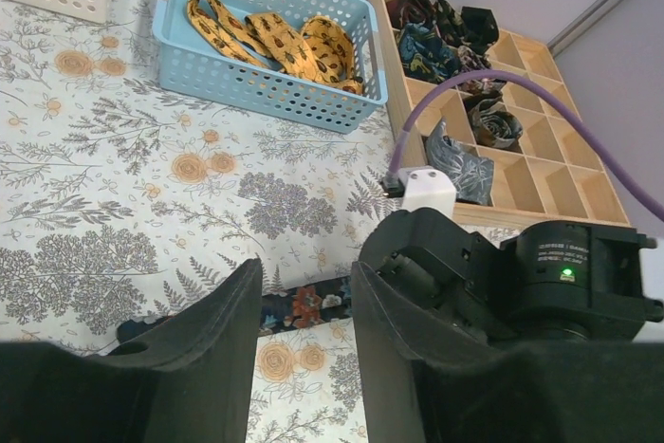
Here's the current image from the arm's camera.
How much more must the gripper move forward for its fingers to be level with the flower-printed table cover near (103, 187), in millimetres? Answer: Approximately 217 mm.
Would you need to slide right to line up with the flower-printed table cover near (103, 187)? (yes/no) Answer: No.
